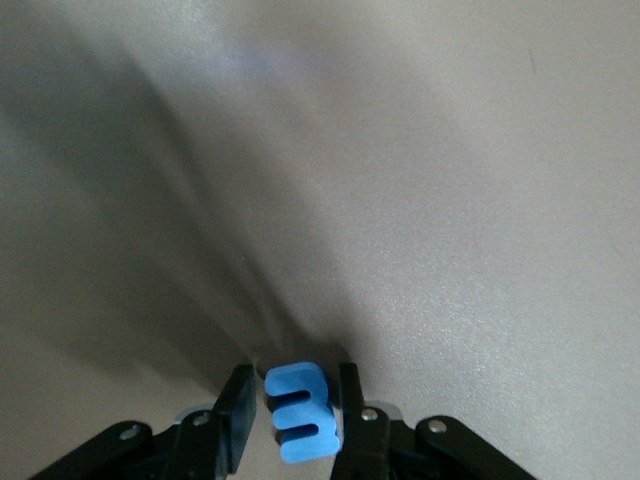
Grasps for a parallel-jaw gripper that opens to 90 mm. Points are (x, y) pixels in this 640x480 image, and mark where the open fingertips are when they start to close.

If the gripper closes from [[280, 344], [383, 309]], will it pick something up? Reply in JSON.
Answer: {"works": false, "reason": "misses"}

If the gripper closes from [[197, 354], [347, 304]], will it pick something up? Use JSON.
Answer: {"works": false, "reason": "misses"}

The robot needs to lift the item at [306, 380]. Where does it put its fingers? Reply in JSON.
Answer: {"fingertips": [[248, 420], [359, 396]]}

